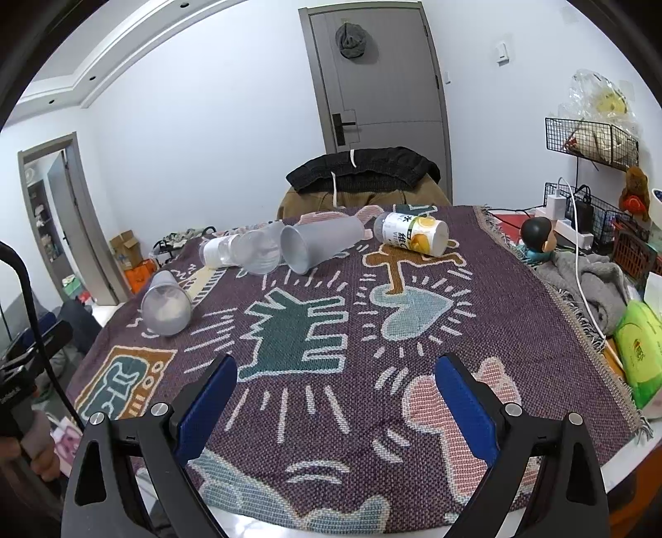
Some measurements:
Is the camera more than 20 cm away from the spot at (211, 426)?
no
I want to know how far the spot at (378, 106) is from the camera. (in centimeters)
139.8 cm
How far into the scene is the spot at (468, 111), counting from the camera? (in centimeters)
106.6 cm
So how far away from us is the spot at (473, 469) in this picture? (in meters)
0.137 m
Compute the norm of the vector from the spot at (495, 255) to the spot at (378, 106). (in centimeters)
153.9 cm
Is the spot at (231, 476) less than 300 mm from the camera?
yes
